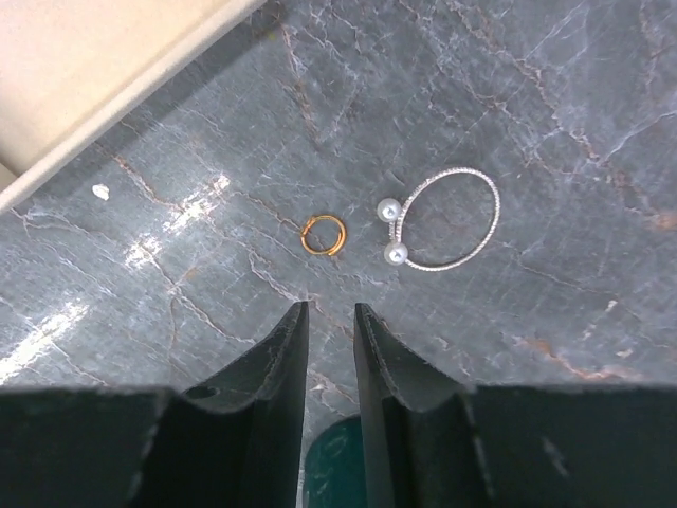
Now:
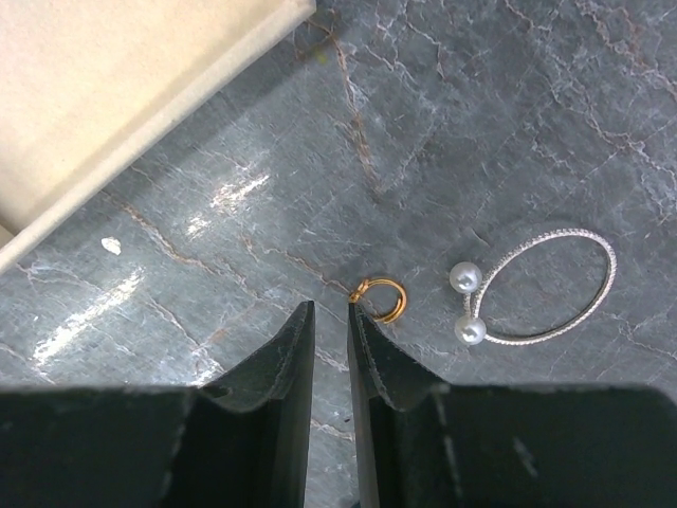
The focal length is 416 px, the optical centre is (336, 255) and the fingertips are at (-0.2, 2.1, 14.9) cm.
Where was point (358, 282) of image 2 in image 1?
[306, 220]
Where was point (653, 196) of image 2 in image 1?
[518, 144]
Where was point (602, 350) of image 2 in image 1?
[500, 275]
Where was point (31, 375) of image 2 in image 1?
[17, 322]
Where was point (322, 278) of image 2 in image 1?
[277, 217]
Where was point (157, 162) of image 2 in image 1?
[143, 118]
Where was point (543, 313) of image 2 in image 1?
[452, 243]
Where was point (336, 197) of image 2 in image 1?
[286, 146]
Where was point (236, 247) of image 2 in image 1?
[207, 190]
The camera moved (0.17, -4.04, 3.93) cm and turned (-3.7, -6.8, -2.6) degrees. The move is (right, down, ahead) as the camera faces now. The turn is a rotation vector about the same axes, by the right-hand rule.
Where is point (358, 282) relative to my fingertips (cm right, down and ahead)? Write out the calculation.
Same point in image 1: (306, 220)
Lens distortion: small
Without the rotation = (306, 220) rotated by (3.7, 6.8, 2.6) degrees = (358, 193)
Disparity in y = 193 - 282 = -89 px
Pixels from centre = 193 - 255 = -62 px
Depth = (focal length * move down - pixels from centre * move ahead) / disparity = (416 * (-4.04) - (-62) * 3.93) / (-89) = (-1680.64 - (-243.66)) / (-89) = -1436.98 / (-89) = 16.1 cm
Right of the camera = (x - centre x) * depth / focal length = (358 - 336) * 16.1 / 416 = 0.9 cm
Down from the camera = (y - centre y) * depth / focal length = (282 - 255) * 16.1 / 416 = 1.0 cm
From the fingertips = (right, down, depth) - fingertips = (0.9, 1.0, 16.1) - (-0.2, 2.1, 14.9) = (1.1, -1.1, 1.2) cm
Would the fingertips close on that exact spot? no
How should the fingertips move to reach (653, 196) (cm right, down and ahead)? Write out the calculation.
Same point in image 1: (518, 144)
Lens distortion: small
Without the rotation = (518, 144) rotated by (3.7, 6.8, 2.6) degrees = (591, 117)
Disparity in y = 117 - 196 = -79 px
Pixels from centre = 117 - 255 = -138 px
Depth = (focal length * move down - pixels from centre * move ahead) / disparity = (416 * (-4.04) - (-138) * 3.93) / (-79) = (-1680.64 - (-542.34)) / (-79) = -1138.3 / (-79) = 14.4 cm
Right of the camera = (x - centre x) * depth / focal length = (653 - 336) * 14.4 / 416 = 11.0 cm
Down from the camera = (y - centre y) * depth / focal length = (196 - 255) * 14.4 / 416 = -2.0 cm
From the fingertips = (right, down, depth) - fingertips = (11.0, -2.0, 14.4) - (-0.2, 2.1, 14.9) = (11.2, -4.1, -0.5) cm
Would the fingertips close on that exact spot? no
